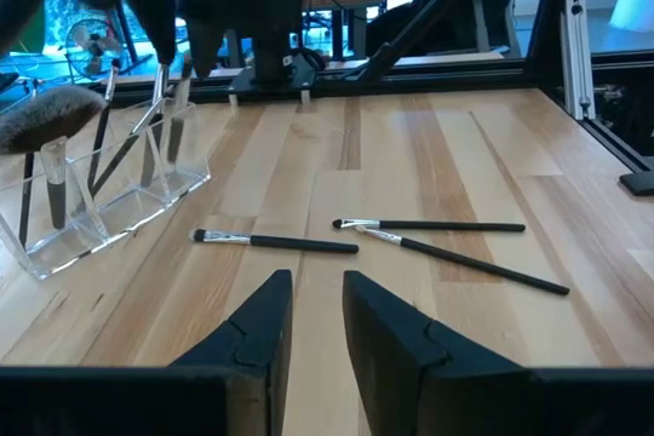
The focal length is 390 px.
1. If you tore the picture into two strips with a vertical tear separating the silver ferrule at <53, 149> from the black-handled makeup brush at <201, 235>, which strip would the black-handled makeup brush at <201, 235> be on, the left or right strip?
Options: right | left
right
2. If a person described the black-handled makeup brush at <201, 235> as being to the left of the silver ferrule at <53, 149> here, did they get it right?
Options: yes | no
no
